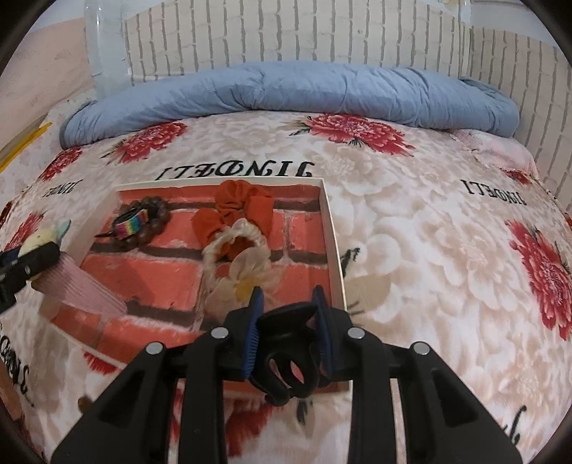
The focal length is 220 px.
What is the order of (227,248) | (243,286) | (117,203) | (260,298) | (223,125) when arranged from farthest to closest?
(223,125), (117,203), (227,248), (243,286), (260,298)

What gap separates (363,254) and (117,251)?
0.979 feet

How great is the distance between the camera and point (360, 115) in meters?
0.564

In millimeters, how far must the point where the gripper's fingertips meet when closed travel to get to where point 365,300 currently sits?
99

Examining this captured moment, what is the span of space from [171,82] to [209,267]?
0.774 meters

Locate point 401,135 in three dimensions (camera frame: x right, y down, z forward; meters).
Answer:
(0.303, -0.259, 0.482)

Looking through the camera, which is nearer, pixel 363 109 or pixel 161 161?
pixel 161 161

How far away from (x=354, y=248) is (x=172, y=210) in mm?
239

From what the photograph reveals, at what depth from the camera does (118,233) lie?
0.196m

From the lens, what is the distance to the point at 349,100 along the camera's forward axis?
0.530 m

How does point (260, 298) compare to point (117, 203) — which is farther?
point (117, 203)

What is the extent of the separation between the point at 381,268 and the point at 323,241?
0.069 m

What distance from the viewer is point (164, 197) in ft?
0.931

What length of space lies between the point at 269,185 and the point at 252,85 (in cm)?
45.9

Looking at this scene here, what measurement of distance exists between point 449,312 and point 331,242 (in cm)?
14.5

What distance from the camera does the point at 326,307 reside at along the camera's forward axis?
9.5cm

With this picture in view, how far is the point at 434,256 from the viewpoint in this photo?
214 millimetres

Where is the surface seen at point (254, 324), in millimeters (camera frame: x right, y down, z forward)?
(-13, 38, 87)

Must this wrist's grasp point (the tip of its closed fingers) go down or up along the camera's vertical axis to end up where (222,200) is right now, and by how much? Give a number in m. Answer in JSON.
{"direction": "up", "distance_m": 0.073}

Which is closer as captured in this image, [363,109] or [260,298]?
[260,298]

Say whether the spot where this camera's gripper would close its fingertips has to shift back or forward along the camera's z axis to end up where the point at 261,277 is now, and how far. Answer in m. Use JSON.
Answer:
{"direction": "forward", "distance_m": 0.041}

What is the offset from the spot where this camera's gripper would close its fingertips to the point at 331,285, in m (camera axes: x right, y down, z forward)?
(0.040, 0.010, 0.066)

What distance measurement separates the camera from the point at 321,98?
1.759ft

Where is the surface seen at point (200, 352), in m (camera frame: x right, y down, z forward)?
(-0.030, 0.041, 0.064)

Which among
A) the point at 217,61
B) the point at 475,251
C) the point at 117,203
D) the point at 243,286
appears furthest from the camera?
the point at 217,61

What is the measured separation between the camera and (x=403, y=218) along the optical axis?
0.839ft

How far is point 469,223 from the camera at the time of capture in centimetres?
25.3
